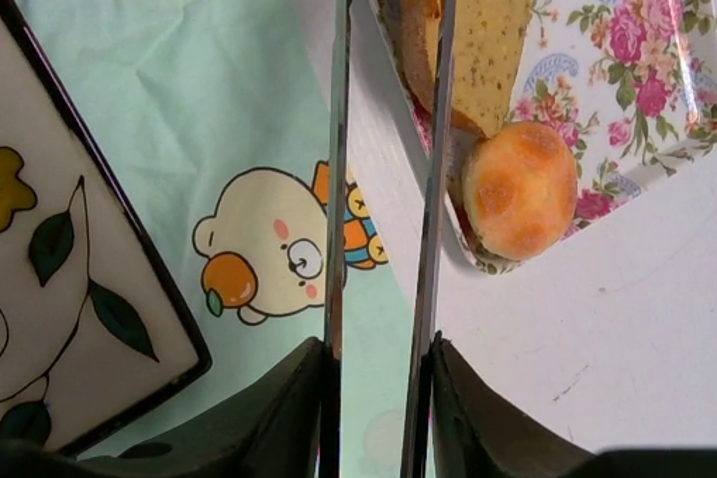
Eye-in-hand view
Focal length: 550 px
(1) Which direction, left or right, would you tug the bread at x=520, y=182 to get it nearer the middle of the image?
Solution: Left
(2) The floral tray at x=620, y=65 sits toward which compass direction, west or east, if this photo was taken with the camera level and looking north?
Solution: East
